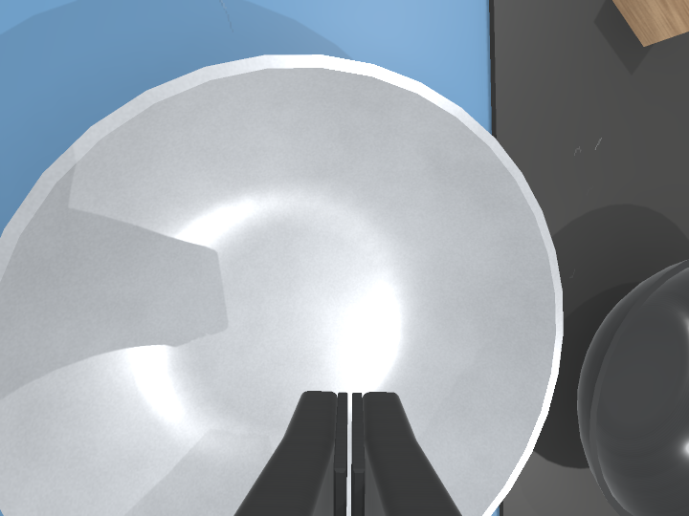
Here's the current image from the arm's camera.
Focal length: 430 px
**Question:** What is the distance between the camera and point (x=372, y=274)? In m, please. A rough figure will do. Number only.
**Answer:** 0.15

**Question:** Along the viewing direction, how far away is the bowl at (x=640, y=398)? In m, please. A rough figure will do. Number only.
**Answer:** 0.20

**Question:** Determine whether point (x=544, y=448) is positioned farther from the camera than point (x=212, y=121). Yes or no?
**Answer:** yes

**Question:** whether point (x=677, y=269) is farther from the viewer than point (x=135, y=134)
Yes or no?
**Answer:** yes

